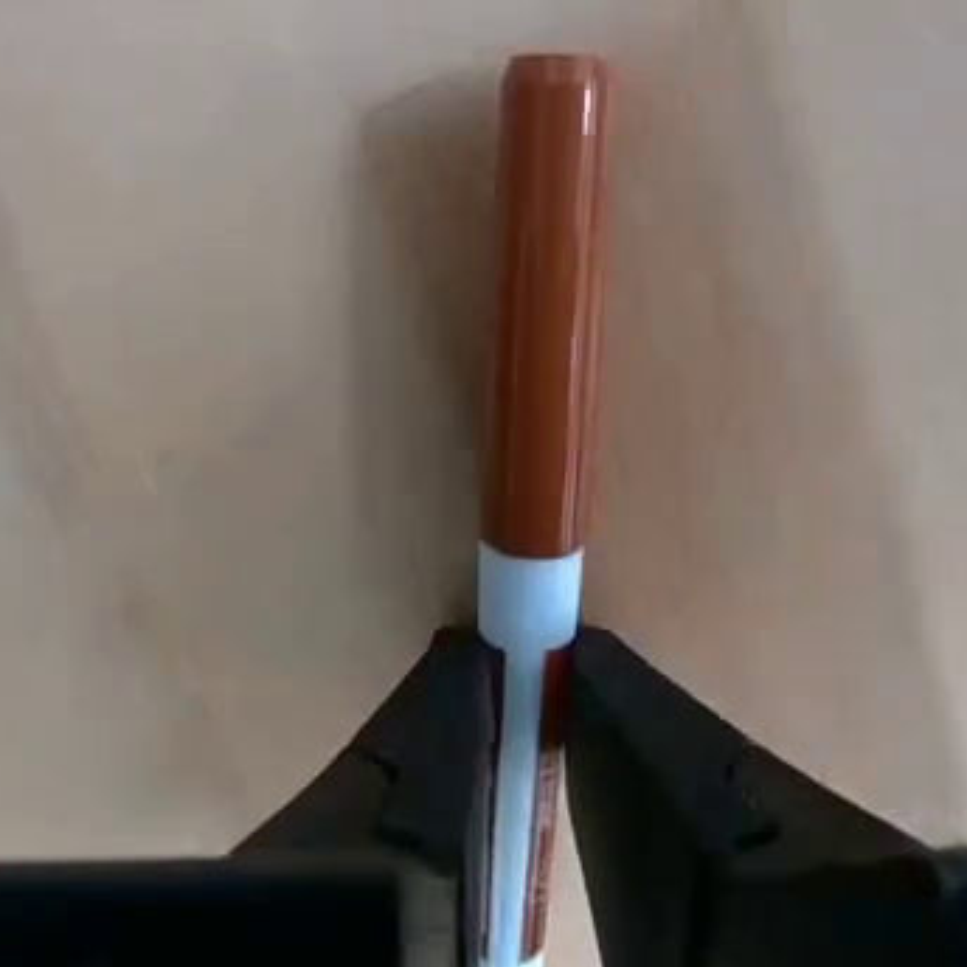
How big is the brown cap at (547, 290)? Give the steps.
Physical size: about 4.5 cm
Endpoints: (536, 556), (557, 56)
Size in pixels = sqrt((557 - 536)^2 + (556 - 56)^2) = 500 px
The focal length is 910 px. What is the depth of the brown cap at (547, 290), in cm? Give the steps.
Distance from the camera = focal length * physical size / size in pixels = 910 * 4.5 / 500 = 8.2 cm
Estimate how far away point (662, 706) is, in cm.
8.1
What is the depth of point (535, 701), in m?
0.10
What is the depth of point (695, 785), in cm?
6.7
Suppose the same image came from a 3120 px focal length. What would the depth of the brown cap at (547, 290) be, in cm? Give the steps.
Distance from the camera = focal length * physical size / size in pixels = 3120 * 4.5 / 500 = 28.1 cm
